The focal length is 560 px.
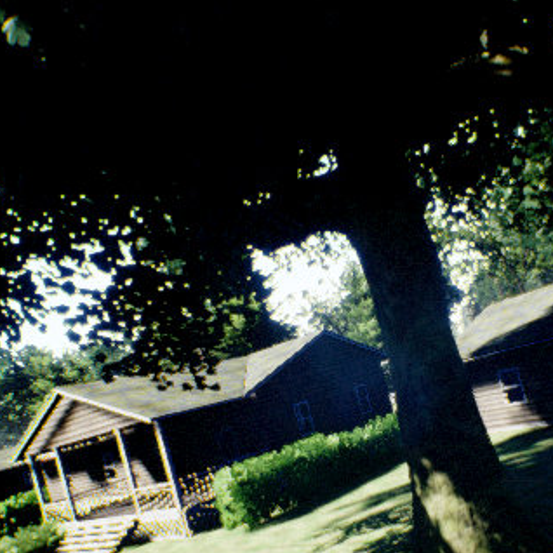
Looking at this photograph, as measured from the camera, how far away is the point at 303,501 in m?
19.1

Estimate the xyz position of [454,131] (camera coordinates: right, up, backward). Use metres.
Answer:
(2.45, 1.92, -7.71)

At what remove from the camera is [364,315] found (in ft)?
224

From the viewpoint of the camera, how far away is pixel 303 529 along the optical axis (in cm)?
1578

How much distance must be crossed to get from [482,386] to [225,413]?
11.7 metres

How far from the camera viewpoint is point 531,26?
7479 millimetres

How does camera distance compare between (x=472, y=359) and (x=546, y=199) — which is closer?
(x=472, y=359)

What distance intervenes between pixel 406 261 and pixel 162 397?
1507 cm

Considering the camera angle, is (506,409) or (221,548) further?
(506,409)

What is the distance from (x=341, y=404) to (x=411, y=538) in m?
15.9

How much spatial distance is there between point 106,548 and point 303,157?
16624 mm

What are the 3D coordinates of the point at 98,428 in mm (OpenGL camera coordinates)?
(-6969, -6200, -22846)

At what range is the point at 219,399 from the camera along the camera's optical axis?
72.5 feet

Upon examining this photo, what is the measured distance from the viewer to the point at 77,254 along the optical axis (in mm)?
13101

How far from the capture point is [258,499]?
1774 cm

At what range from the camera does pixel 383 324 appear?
1027cm

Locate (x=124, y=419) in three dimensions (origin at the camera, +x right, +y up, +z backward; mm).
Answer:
(-5651, -5560, -21631)

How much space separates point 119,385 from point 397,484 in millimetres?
12513

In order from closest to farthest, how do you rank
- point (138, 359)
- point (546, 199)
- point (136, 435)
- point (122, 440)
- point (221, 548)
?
1. point (138, 359)
2. point (221, 548)
3. point (122, 440)
4. point (136, 435)
5. point (546, 199)

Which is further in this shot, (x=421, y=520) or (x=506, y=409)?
(x=506, y=409)

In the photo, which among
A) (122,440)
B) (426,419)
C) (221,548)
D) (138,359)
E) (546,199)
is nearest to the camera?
(426,419)

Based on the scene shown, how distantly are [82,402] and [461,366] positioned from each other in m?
18.0

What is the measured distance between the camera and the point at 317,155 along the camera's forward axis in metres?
20.5
